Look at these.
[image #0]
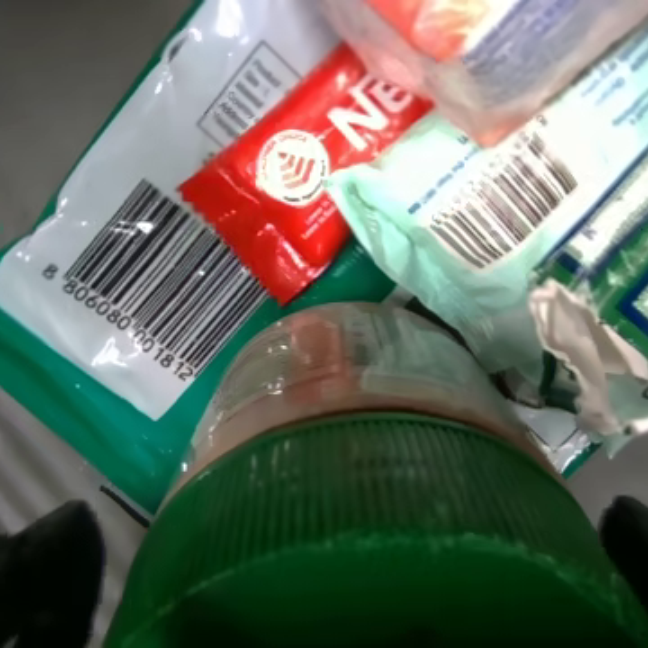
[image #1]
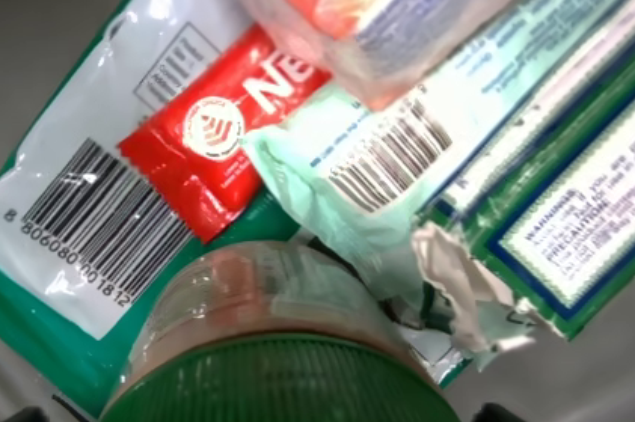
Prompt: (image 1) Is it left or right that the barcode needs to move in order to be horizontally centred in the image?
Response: right

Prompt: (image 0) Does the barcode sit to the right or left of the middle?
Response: left

